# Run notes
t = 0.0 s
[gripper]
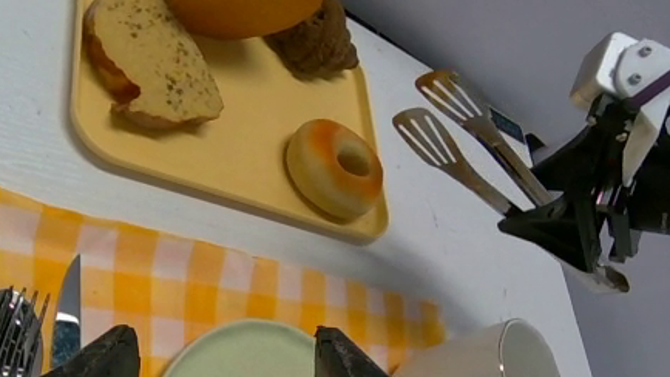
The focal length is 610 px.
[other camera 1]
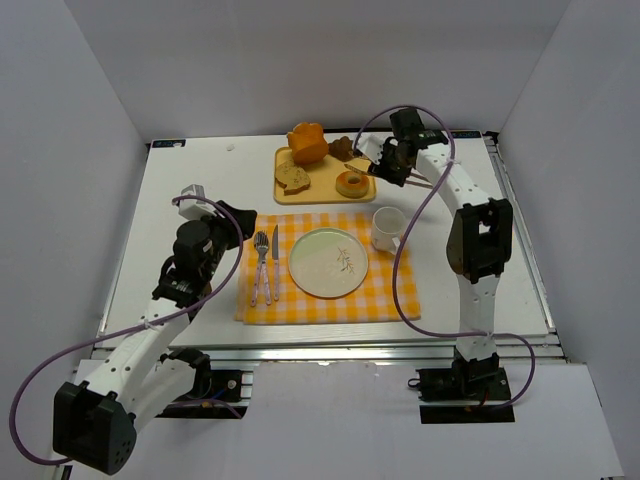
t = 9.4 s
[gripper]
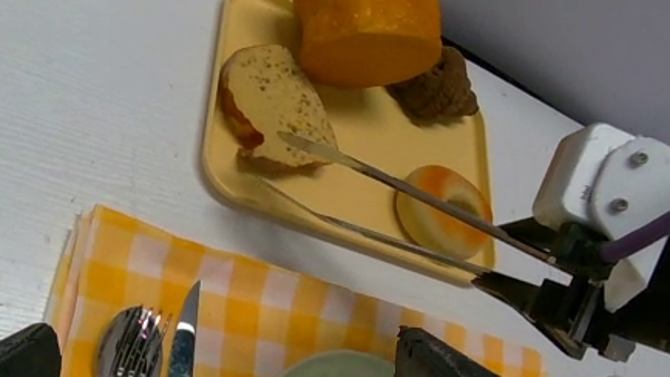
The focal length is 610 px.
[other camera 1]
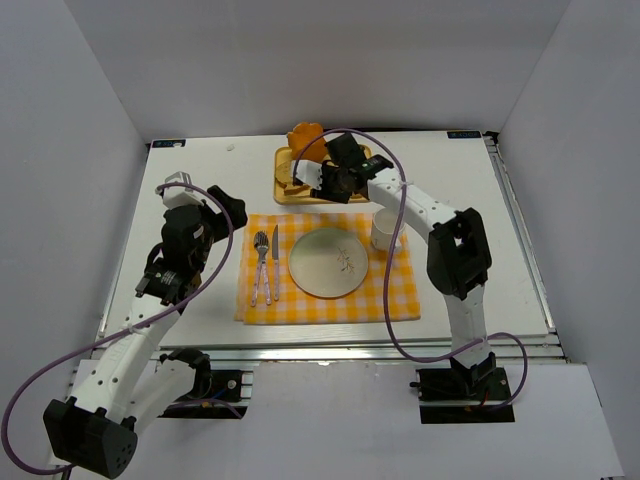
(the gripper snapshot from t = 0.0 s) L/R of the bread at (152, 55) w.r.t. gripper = left
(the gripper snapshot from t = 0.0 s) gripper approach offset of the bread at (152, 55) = 30.7 centimeters
